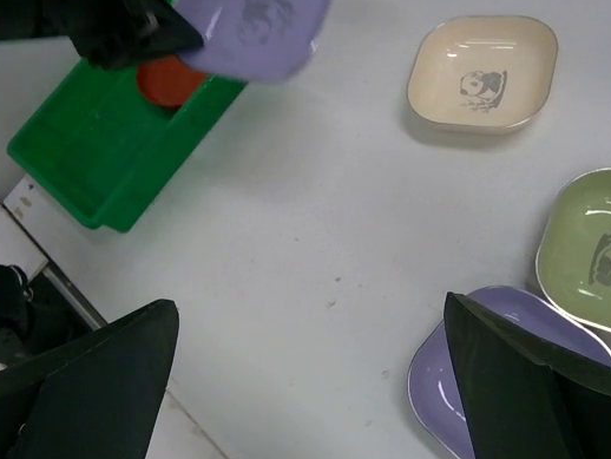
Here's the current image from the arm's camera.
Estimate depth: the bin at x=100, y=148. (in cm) around 69.7 centimeters
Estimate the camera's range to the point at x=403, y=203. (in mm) around 490 millimeters
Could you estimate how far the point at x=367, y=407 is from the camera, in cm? around 42.2 centimeters
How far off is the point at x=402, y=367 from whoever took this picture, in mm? around 425 millimeters
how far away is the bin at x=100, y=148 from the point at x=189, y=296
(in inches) around 11.8 inches
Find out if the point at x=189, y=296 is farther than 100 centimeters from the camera no
